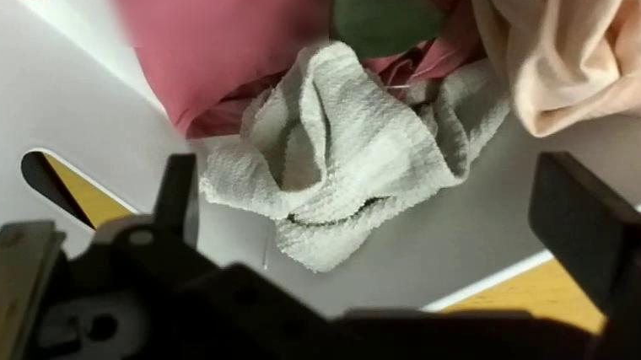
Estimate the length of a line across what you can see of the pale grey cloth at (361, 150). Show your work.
Physical size ≈ 10.1 cm
Edge pixels: (286, 75), (416, 205)
Apparent size = √((416 − 286)² + (205 − 75)²) = 184 px
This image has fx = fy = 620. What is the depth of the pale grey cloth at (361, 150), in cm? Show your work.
Distance = focal length × physical size ÷ apparent size = 620 × 10.1 ÷ 184 = 34.0 cm
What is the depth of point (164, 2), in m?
0.379
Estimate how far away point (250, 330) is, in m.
0.084
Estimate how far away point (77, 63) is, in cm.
41.6
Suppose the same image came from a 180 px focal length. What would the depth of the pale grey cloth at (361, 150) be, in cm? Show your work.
Distance = focal length × physical size ÷ apparent size = 180 × 10.1 ÷ 184 = 9.9 cm
